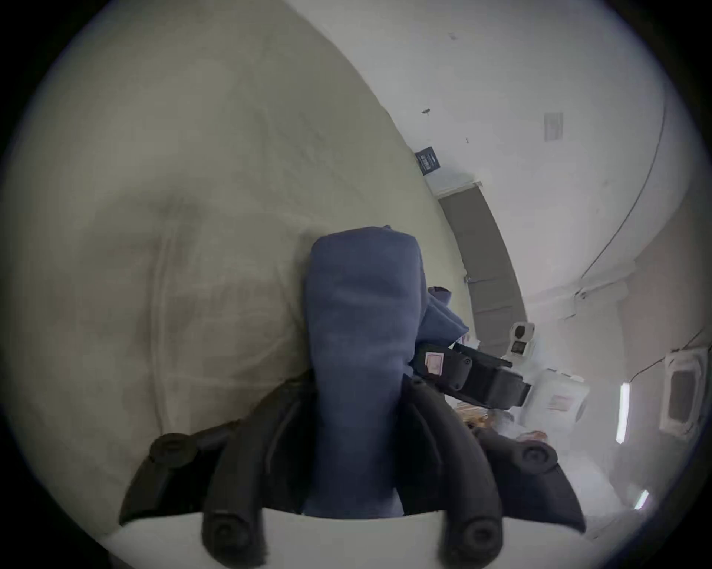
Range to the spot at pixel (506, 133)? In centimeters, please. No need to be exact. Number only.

79

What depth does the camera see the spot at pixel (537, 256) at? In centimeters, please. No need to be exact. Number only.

199

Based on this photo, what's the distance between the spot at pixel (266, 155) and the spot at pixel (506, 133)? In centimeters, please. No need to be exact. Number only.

139

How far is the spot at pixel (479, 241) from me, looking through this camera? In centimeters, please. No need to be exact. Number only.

100

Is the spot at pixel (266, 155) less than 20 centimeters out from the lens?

Yes.

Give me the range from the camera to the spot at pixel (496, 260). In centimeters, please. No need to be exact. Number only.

93

